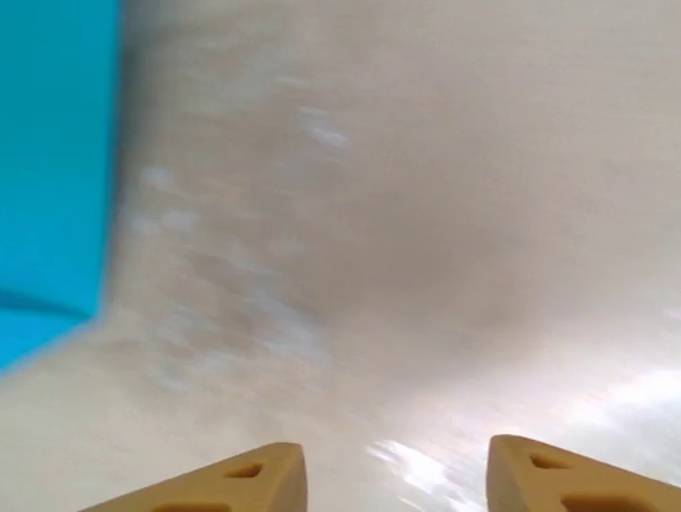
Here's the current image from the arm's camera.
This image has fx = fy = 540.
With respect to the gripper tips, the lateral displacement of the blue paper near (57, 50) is 6 centimetres left.
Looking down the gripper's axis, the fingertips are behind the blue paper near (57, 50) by 4 centimetres.
